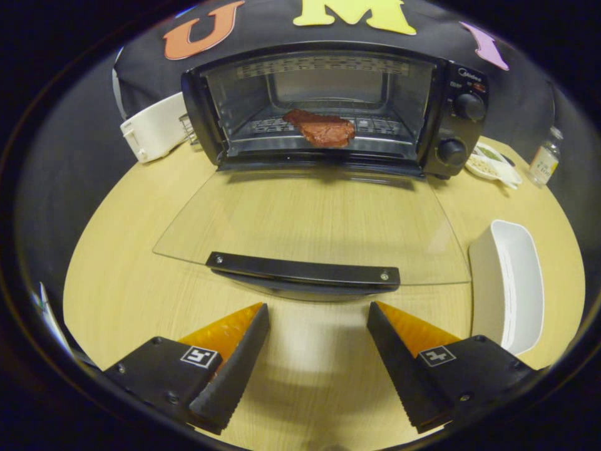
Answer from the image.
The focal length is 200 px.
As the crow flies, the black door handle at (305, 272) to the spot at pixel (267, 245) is 2.9 in.
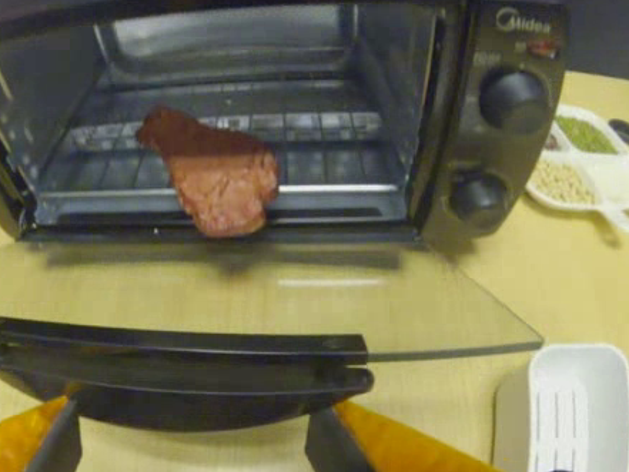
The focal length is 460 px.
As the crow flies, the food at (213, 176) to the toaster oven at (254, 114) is 4.5 in.
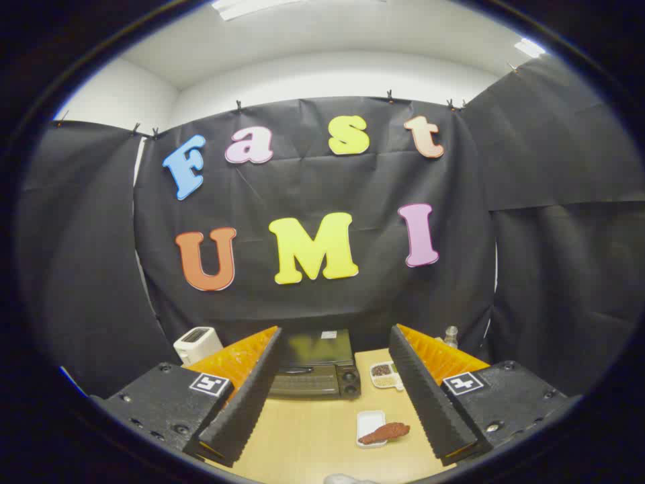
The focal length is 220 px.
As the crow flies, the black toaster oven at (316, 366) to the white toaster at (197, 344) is 19.2 in.
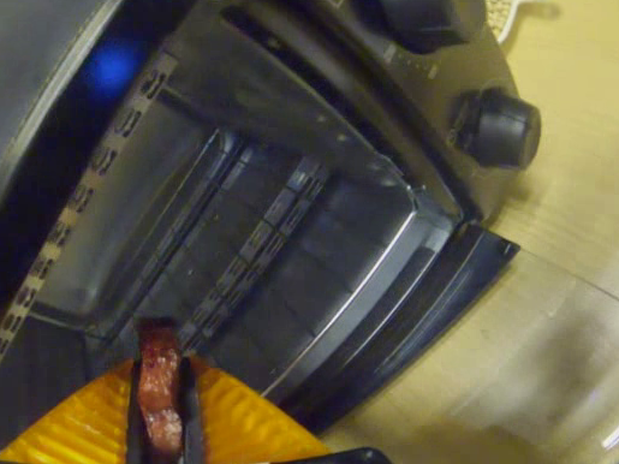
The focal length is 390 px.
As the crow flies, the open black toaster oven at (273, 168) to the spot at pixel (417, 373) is 6.6 in.
